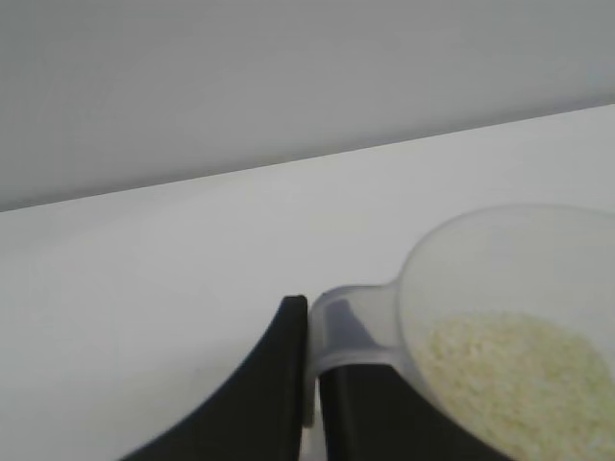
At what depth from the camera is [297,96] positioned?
281 mm

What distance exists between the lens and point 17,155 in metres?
0.279

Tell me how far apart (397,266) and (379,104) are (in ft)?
0.398

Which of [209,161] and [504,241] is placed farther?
[209,161]

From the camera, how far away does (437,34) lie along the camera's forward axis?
267 millimetres

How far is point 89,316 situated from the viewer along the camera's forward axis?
0.203 m

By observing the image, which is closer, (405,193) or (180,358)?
(180,358)

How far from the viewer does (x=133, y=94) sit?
0.866ft

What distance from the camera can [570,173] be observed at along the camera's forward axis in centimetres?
25.8

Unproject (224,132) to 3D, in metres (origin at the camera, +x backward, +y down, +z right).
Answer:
(-0.289, -0.050, -0.052)

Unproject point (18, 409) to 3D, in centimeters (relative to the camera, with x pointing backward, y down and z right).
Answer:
(-17.0, 6.5, -10.0)

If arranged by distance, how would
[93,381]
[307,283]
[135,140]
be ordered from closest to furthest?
[93,381] → [307,283] → [135,140]

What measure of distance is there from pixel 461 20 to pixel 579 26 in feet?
0.230

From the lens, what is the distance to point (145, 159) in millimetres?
292

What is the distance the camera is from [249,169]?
0.291 m

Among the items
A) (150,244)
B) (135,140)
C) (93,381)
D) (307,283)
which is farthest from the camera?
(135,140)

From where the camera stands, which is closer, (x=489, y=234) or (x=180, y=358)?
(x=180, y=358)

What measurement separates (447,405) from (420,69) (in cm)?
18.9

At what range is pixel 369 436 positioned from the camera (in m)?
0.066

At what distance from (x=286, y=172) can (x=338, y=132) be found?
1.70 inches

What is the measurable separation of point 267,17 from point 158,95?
2.84 inches

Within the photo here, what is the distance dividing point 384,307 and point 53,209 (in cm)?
19.3

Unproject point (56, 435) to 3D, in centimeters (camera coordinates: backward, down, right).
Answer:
(-16.0, 7.0, -8.2)
